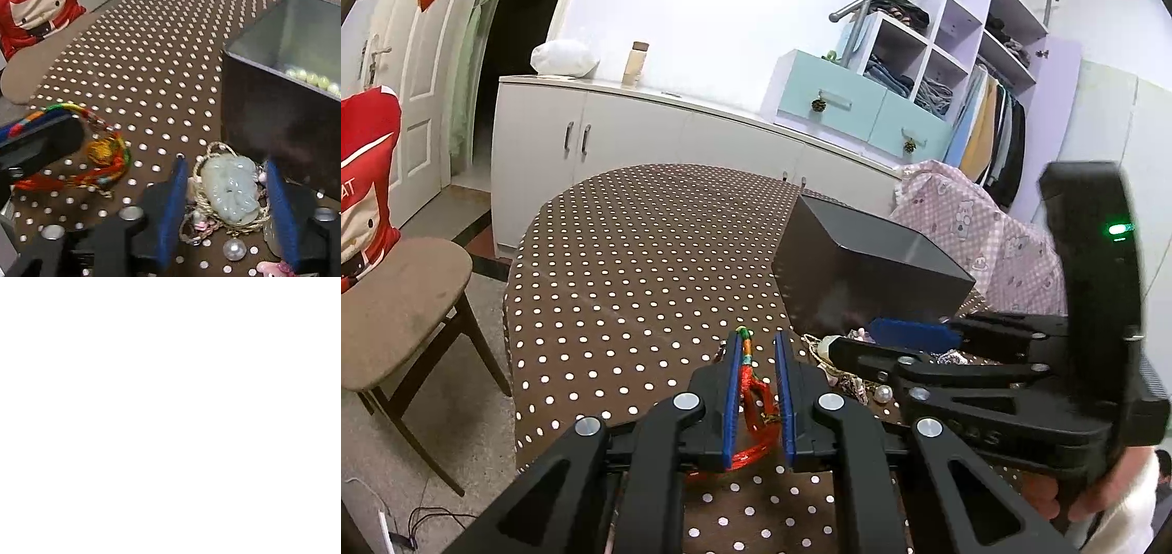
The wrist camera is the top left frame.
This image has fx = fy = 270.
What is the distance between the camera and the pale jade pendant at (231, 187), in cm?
12.2
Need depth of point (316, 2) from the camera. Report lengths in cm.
13.9
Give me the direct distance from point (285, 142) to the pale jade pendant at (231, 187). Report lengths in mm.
36
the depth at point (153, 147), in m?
0.163
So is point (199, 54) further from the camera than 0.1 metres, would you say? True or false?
true
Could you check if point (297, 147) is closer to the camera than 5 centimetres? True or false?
false
